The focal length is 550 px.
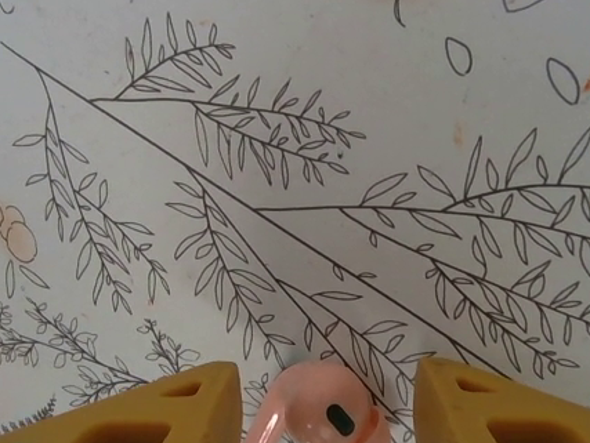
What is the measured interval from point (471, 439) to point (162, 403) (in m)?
0.041

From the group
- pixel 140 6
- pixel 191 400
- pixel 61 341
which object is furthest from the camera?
pixel 61 341

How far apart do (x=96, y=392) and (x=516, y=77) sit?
11.2cm

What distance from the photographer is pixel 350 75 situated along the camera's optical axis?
88mm

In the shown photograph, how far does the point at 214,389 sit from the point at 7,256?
2.91 inches

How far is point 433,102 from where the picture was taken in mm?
84

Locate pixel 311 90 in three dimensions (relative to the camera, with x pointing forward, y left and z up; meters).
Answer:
(0.091, -0.003, 0.022)

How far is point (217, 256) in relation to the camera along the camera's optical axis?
10.7 centimetres

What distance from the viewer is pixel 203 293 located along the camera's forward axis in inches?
4.37

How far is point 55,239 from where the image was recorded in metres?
0.122

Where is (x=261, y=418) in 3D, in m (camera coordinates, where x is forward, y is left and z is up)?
(0.104, 0.006, -0.037)

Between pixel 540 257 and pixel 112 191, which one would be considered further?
pixel 112 191

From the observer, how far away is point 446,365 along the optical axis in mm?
88

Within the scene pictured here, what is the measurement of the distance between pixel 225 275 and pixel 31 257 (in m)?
0.050

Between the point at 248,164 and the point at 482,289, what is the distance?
46 millimetres

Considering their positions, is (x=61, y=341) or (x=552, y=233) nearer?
(x=552, y=233)

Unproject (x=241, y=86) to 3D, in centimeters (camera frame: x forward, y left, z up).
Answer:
(9.6, 0.9, 2.4)

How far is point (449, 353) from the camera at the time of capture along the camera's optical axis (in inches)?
3.74

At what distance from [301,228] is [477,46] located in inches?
1.69

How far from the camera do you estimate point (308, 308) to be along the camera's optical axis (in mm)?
103

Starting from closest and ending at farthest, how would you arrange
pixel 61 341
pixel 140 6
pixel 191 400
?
1. pixel 191 400
2. pixel 140 6
3. pixel 61 341

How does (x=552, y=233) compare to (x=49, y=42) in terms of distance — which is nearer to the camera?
(x=552, y=233)

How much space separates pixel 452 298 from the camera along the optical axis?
0.092 metres
